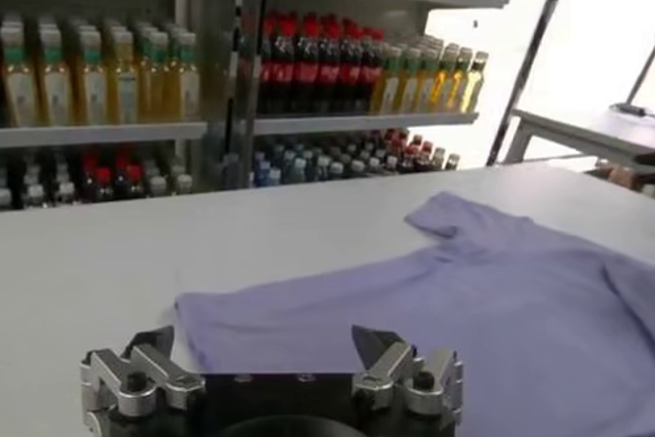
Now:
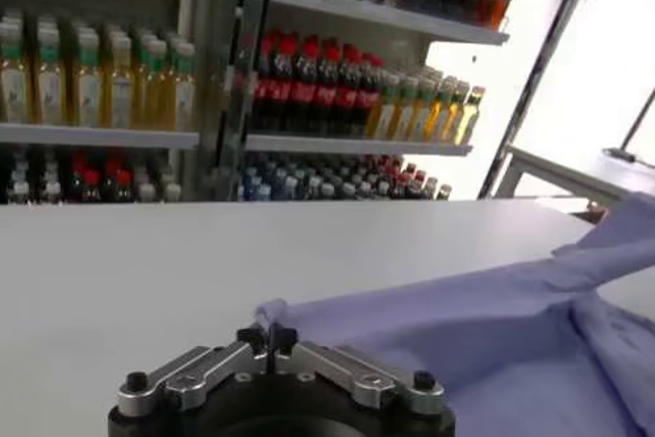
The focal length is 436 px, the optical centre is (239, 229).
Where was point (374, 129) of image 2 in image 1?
[379, 104]
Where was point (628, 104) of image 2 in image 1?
[633, 57]
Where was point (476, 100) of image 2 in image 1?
[480, 66]
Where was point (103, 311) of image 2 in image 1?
[147, 305]
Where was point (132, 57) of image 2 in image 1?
[134, 51]
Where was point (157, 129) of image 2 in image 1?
[163, 121]
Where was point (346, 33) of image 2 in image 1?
[344, 8]
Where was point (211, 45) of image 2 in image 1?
[209, 32]
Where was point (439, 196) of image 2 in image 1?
[448, 166]
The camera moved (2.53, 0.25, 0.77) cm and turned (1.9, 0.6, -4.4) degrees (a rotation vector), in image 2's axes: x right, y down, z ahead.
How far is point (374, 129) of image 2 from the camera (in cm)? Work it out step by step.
Same point in image 1: (379, 104)
Lens distortion: small
With the camera's turn undone = (379, 104) rotated by (-1.9, -0.6, 4.4) degrees = (381, 131)
Parallax in x = 381 - 374 = 7 px, too small to triangulate
Depth by eye: about 129.0 cm
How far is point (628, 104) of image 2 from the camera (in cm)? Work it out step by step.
Same point in image 1: (633, 57)
Lens distortion: small
With the camera's turn undone = (633, 57) rotated by (-1.9, -0.6, 4.4) degrees = (632, 105)
Parallax in x = 632 - 628 = 4 px, too small to triangulate
Depth by eye: about 271.7 cm
